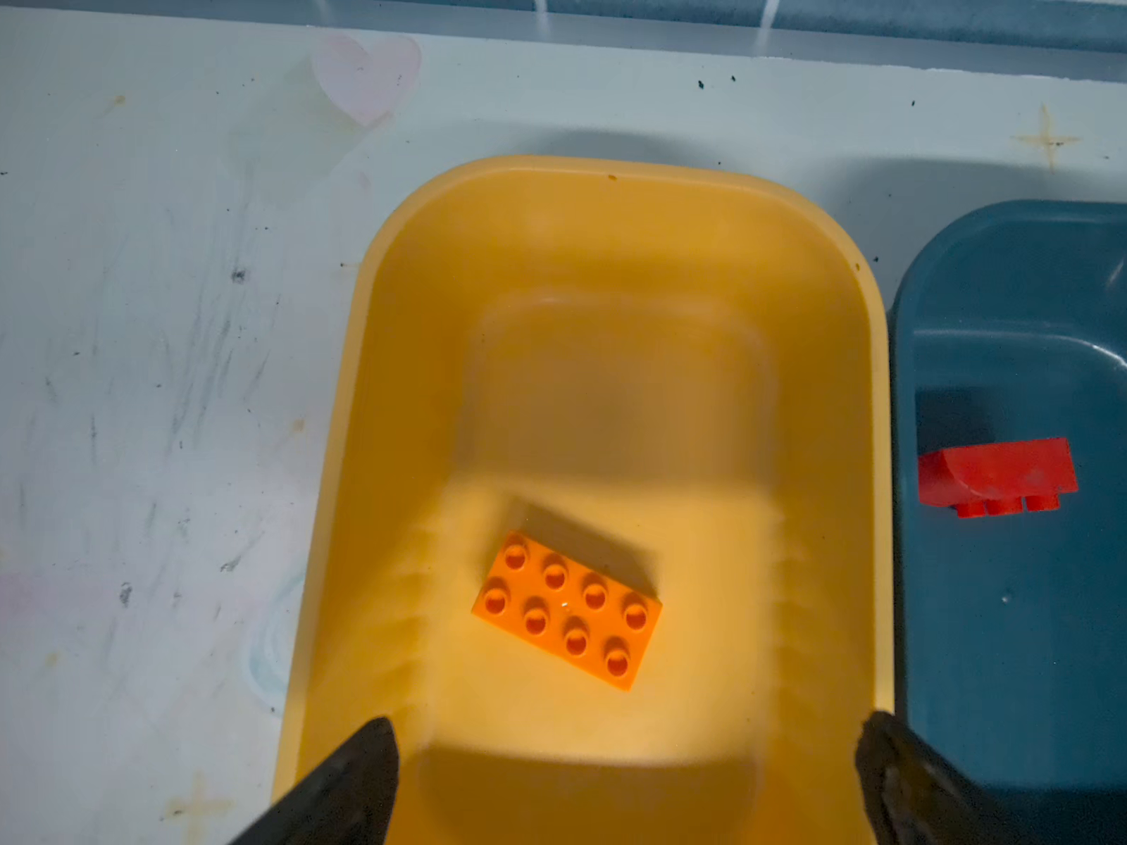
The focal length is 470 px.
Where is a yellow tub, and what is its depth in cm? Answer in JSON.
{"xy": [613, 379], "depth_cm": 20.7}
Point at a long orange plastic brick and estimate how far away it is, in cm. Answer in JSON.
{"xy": [547, 600], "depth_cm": 17.4}
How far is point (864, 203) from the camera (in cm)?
22.6
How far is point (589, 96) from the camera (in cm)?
23.0
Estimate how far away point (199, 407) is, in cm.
20.6
